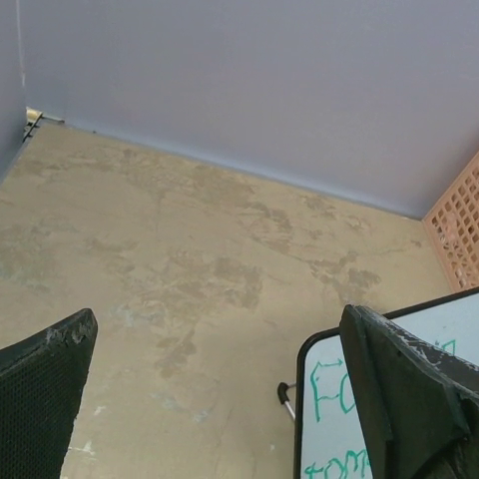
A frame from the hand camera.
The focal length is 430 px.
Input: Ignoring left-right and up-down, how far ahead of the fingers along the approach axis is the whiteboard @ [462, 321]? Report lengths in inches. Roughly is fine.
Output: 6
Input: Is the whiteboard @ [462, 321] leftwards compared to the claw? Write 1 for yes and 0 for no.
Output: 0
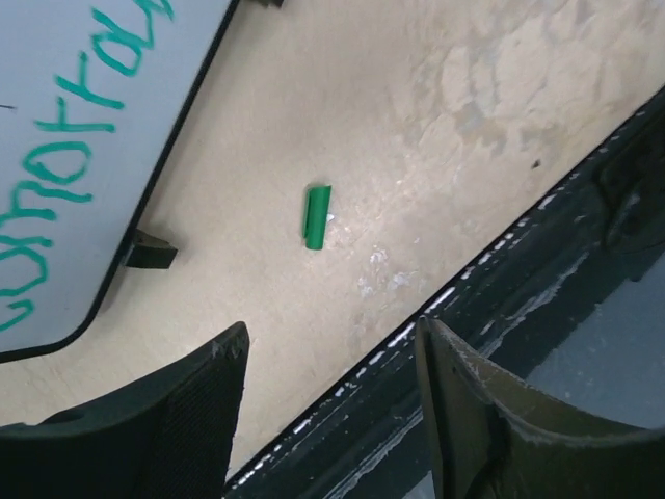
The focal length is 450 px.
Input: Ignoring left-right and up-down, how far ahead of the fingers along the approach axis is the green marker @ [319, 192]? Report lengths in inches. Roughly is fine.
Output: 5
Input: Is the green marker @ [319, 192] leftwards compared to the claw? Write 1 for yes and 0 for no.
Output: 1
